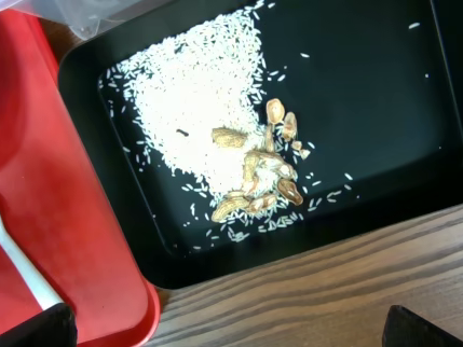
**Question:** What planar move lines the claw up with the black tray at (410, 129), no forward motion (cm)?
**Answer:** right 13.2, then up 0.7

